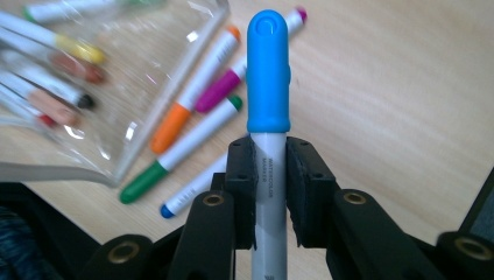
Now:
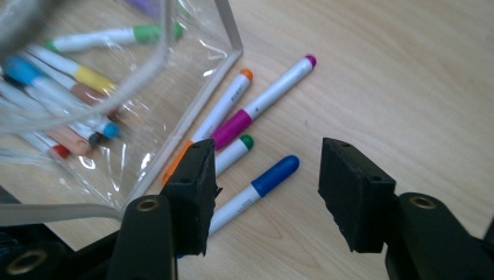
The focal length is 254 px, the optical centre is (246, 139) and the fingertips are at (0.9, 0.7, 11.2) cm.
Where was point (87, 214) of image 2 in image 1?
[73, 177]
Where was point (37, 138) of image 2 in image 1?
[20, 107]
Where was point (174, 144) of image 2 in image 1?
[159, 107]
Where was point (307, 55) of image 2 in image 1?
[296, 7]
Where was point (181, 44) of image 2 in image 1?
[166, 6]
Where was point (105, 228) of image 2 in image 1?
[98, 196]
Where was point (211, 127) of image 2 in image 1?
[198, 89]
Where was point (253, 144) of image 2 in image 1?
[242, 104]
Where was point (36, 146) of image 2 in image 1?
[20, 114]
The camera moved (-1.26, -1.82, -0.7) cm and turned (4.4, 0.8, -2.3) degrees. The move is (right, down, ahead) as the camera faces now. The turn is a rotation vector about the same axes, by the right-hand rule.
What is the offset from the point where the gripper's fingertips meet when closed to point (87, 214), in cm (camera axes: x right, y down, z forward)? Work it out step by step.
Match in image 1: (73, 177)
Lens distortion: small
Corrected for the turn = (73, 177) rotated by (-4.4, -0.8, 2.3) degrees = (64, 190)
Shift in y = 190 - 214 = -24 px
Pixels from centre = 190 - 139 = 51 px
Depth = (focal length * move down - pixels from centre * move ahead) / shift = (254 * (-1.82) - 51 * (-0.7)) / (-24) = (-462.28 - (-35.7)) / (-24) = -426.58 / (-24) = 17.8 cm
Right of the camera = (x - centre x) * depth / focal length = (87 - 246) * 17.8 / 254 = -11.1 cm
Down from the camera = (y - centre y) * depth / focal length = (214 - 139) * 17.8 / 254 = 5.3 cm
From the fingertips = (right, down, depth) - fingertips = (-11.1, 5.3, 17.8) - (0.9, 0.7, 11.2) = (-12.0, 4.6, 6.6) cm
Between the fingers? no
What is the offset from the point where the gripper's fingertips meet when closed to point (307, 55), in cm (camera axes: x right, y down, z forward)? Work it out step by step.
Match in image 1: (296, 7)
Lens distortion: small
Corrected for the turn = (296, 7) rotated by (-4.4, -0.8, 2.3) degrees = (295, 33)
Shift in y = 33 - 55 = -22 px
Pixels from centre = 33 - 139 = -106 px
Depth = (focal length * move down - pixels from centre * move ahead) / shift = (254 * (-1.82) - (-106) * (-0.7)) / (-22) = (-462.28 - 74.2) / (-22) = -536.48 / (-22) = 24.4 cm
Right of the camera = (x - centre x) * depth / focal length = (307 - 246) * 24.4 / 254 = 5.9 cm
Down from the camera = (y - centre y) * depth / focal length = (55 - 139) * 24.4 / 254 = -8.1 cm
From the fingertips = (right, down, depth) - fingertips = (5.9, -8.1, 24.4) - (0.9, 0.7, 11.2) = (5.0, -8.8, 13.2) cm
Between the fingers? no
